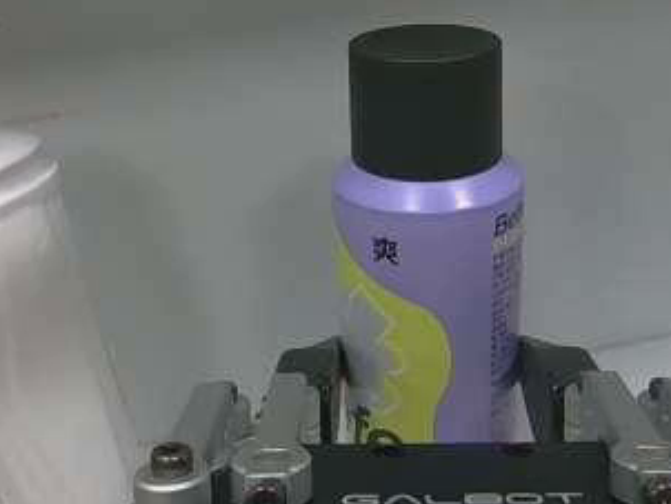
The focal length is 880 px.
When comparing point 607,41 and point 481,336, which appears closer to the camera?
point 481,336

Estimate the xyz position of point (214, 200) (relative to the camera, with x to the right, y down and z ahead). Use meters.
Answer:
(-0.036, -0.016, 0.265)

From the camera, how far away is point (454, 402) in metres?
0.213

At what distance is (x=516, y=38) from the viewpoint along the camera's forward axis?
25.6 cm

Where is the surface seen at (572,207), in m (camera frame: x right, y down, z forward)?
(0.077, -0.014, 0.280)

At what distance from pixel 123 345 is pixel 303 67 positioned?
10.2 cm

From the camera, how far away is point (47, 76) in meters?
0.243

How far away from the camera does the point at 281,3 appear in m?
0.243

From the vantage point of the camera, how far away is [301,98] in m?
0.255

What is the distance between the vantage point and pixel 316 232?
10.76 inches

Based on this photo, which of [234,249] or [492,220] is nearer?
[492,220]

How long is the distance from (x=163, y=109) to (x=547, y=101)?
116 millimetres

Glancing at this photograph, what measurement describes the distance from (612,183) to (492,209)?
0.348 ft

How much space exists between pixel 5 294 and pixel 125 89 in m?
0.082

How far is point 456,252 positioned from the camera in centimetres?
19.1

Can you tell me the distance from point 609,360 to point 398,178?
0.139m

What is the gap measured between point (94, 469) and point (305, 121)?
0.111 m

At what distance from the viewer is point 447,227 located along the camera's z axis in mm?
188

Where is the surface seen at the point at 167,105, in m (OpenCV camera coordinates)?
(-0.048, -0.042, 0.251)

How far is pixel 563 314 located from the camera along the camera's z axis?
0.295m

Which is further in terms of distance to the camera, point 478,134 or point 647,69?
point 647,69
